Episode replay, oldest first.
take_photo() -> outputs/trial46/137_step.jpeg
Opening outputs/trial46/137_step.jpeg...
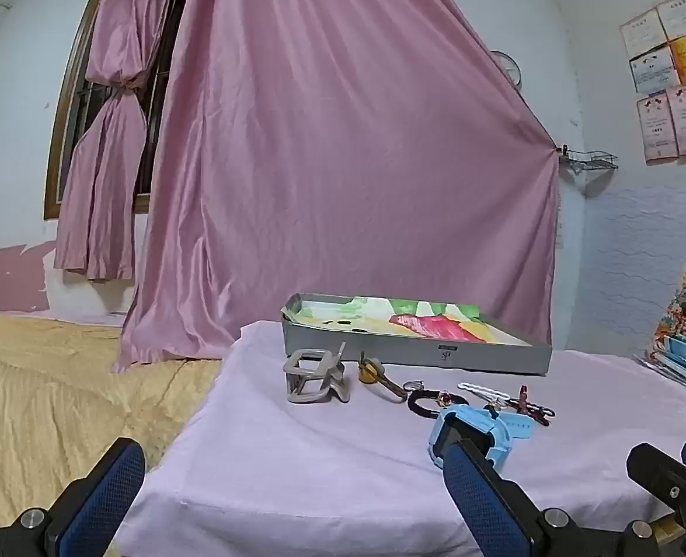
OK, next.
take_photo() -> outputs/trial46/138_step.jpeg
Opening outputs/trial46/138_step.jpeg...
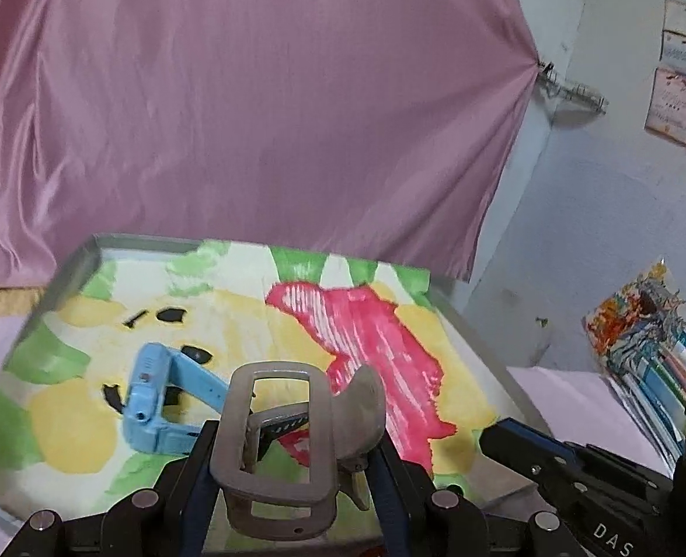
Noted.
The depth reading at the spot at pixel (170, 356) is 6 in.
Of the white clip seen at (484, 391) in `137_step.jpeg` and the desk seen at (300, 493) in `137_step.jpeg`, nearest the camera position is the desk.
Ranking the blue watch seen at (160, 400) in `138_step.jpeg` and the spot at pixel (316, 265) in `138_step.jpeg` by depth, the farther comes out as the spot at pixel (316, 265) in `138_step.jpeg`.
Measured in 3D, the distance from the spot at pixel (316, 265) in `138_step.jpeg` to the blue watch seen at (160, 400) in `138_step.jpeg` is 9 in.
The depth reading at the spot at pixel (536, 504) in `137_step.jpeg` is 7 in.
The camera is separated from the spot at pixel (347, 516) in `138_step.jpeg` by 6 in.
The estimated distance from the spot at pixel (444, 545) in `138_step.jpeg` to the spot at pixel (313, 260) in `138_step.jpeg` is 12 in.
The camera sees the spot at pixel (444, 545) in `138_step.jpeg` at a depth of 2 in.
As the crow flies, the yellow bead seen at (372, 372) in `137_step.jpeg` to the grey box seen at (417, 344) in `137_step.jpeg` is 3 in.
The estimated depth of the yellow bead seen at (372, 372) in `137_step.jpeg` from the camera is 13 in.
